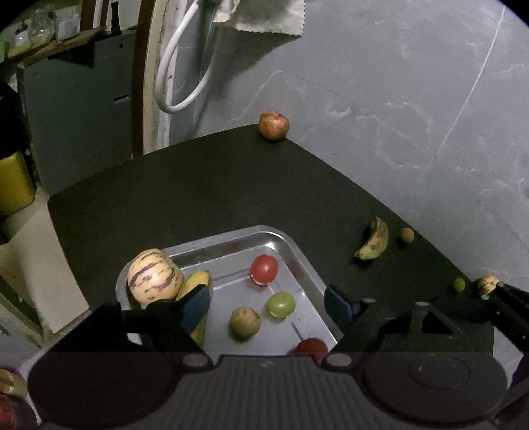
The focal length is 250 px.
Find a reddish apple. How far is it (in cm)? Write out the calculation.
Position in the image: (273, 126)
Opposite edges: (258, 122), (288, 130)
Size in the image = √((288 - 258)² + (130 - 122)²) = 31 px
True size ≈ 6.2 cm
Depth = focal length × true size / size in the image = 250 × 6.2 / 31 = 50.0 cm
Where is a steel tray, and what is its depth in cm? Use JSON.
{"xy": [298, 251], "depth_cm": 28.8}
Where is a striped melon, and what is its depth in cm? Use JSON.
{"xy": [154, 276], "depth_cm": 18.3}
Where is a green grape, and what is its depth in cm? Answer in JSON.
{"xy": [459, 284], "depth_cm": 33.2}
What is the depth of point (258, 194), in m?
0.365
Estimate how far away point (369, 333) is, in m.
0.073
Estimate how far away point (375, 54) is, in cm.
32.2
